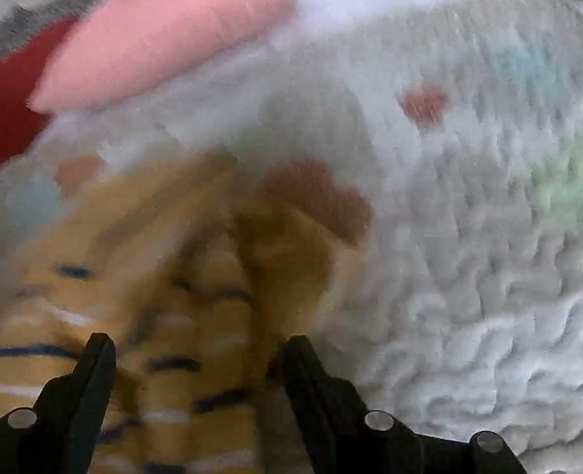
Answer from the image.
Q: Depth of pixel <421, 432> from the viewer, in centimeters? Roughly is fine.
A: 15
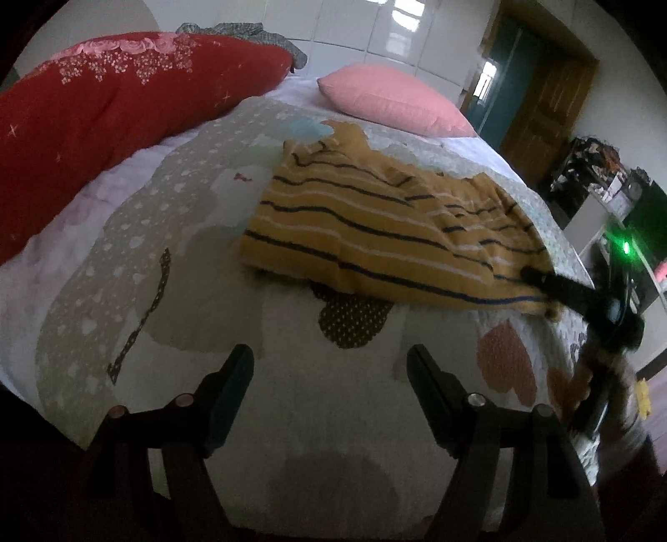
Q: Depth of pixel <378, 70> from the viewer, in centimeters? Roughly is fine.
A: 49
